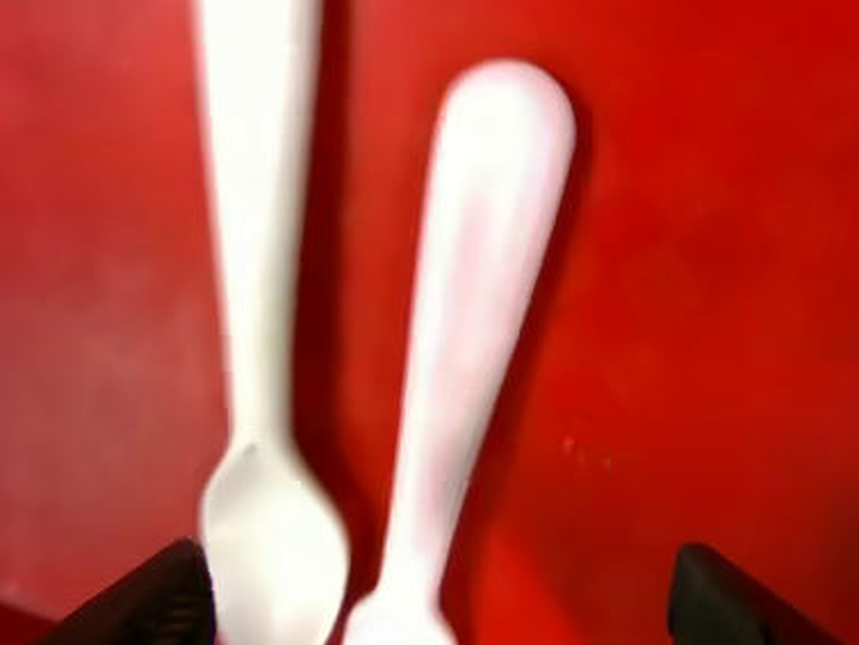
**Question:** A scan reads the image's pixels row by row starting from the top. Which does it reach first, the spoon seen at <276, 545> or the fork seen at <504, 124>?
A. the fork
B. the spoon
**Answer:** A

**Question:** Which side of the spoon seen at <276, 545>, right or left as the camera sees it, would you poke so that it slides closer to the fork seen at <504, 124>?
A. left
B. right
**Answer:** A

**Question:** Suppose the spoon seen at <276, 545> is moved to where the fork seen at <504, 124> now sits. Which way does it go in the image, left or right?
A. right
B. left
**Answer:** A

